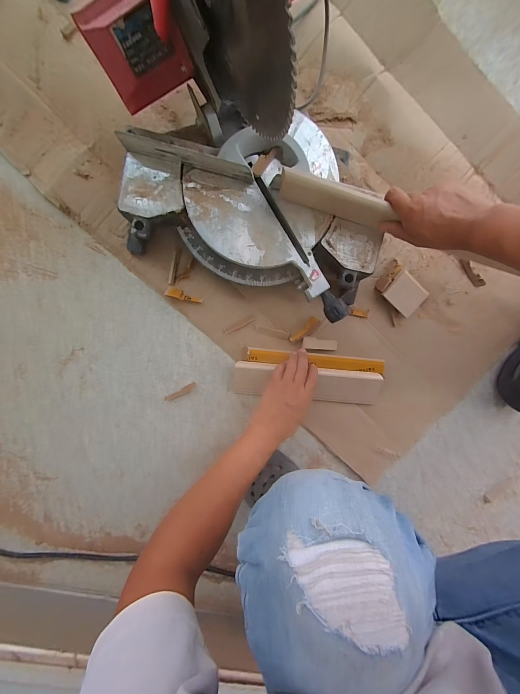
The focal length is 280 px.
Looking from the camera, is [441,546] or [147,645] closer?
[147,645]

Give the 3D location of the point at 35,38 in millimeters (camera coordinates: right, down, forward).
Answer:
(-375, -516, 474)

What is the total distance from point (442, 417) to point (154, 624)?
0.62m

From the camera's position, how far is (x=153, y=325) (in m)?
0.57

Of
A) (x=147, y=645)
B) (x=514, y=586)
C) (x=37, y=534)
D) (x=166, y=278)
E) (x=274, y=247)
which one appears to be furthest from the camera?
(x=37, y=534)

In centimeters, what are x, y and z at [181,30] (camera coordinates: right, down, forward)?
(-9.6, -38.6, 34.6)

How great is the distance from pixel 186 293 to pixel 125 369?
0.20 meters

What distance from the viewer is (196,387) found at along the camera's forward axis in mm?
591

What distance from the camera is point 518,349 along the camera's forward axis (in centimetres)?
58.5

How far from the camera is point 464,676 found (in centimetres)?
20.8

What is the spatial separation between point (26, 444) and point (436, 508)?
35.28 inches

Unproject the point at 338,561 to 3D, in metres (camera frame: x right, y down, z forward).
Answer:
(0.052, 0.143, 0.189)

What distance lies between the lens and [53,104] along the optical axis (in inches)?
19.59

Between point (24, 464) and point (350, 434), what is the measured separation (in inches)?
27.18

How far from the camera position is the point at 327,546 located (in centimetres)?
19.4

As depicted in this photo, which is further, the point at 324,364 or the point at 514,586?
the point at 324,364

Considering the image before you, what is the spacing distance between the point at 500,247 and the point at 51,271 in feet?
2.34

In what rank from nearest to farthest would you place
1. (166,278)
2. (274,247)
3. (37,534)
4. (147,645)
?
(147,645), (274,247), (166,278), (37,534)

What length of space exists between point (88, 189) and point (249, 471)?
1.878ft

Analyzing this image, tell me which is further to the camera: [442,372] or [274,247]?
[442,372]

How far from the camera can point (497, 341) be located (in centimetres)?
59.6

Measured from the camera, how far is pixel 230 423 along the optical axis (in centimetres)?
60.1

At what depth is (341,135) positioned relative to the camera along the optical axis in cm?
53.5
